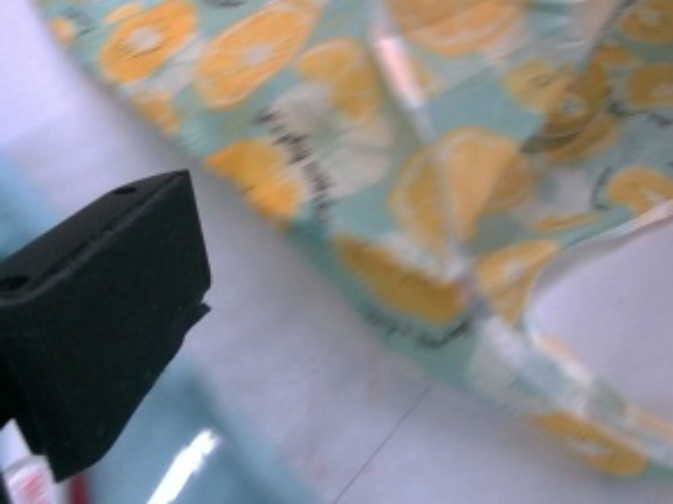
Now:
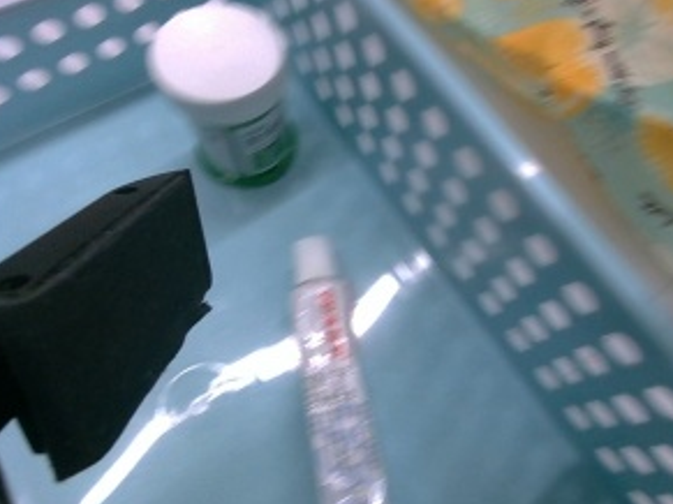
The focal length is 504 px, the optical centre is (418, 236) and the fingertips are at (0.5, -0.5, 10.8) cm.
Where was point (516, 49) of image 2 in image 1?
[221, 171]
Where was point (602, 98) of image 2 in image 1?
[297, 218]
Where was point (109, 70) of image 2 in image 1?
out of view
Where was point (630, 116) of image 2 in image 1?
[322, 237]
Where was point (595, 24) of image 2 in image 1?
[287, 139]
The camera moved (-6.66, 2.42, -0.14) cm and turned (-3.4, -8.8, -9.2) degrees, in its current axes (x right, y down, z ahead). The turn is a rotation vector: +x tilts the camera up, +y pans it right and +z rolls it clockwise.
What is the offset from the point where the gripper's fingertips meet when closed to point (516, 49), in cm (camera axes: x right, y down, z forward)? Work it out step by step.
Match in image 1: (221, 171)
Lens distortion: small
Without the rotation = (221, 171) rotated by (3.4, 8.8, 9.2) degrees = (318, 120)
Disparity in x = 318 − 516 = -198 px
Pixels from centre = 318 − 418 = -100 px
Depth = (focal length × move right − pixels from centre × move ahead) / disparity = (504 × (-6.66) − (-100) × (-0.14)) / (-198) = (-3356.64 − 14) / (-198) = -3370.64 / (-198) = 17.0 cm
Right of the camera = (x − centre x) × depth / focal length = (516 − 418) × 17.0 / 504 = 3.3 cm
Down from the camera = (y − centre y) × depth / focal length = (49 − 236) × 17.0 / 504 = -6.3 cm
Offset = (right, down, depth) − fingertips = (3.3, -6.3, 17.0) − (0.5, -0.5, 10.8) = (2.8, -5.8, 6.2) cm
Between the fingers? no
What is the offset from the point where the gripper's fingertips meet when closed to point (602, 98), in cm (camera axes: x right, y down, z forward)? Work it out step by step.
Match in image 1: (297, 218)
Lens distortion: small
Without the rotation = (297, 218) rotated by (3.4, 8.8, 9.2) degrees = (383, 176)
Disparity in x = 383 − 602 = -219 px
Pixels from centre = 383 − 418 = -35 px
Depth = (focal length × move right − pixels from centre × move ahead) / disparity = (504 × (-6.66) − (-35) × (-0.14)) / (-219) = (-3356.64 − 4.9) / (-219) = -3361.54 / (-219) = 15.3 cm
Right of the camera = (x − centre x) × depth / focal length = (602 − 418) × 15.3 / 504 = 5.6 cm
Down from the camera = (y − centre y) × depth / focal length = (98 − 236) × 15.3 / 504 = -4.2 cm
Offset = (right, down, depth) − fingertips = (5.6, -4.2, 15.3) − (0.5, -0.5, 10.8) = (5.1, -3.7, 4.5) cm
Between the fingers? no
